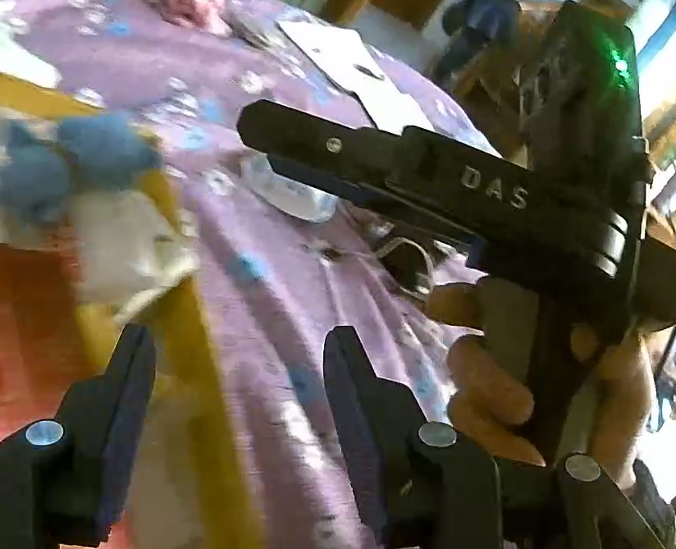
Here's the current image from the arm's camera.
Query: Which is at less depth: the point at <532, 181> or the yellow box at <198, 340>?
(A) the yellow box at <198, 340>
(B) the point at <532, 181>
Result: B
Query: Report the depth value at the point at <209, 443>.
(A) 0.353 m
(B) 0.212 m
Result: B
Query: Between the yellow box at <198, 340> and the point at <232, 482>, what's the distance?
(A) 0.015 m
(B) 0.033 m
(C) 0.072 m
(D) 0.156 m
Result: C
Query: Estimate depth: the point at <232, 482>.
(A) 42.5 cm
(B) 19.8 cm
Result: B
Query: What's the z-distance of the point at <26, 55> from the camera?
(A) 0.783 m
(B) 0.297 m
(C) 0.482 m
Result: B
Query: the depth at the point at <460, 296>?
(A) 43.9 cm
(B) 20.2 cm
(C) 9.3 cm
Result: B
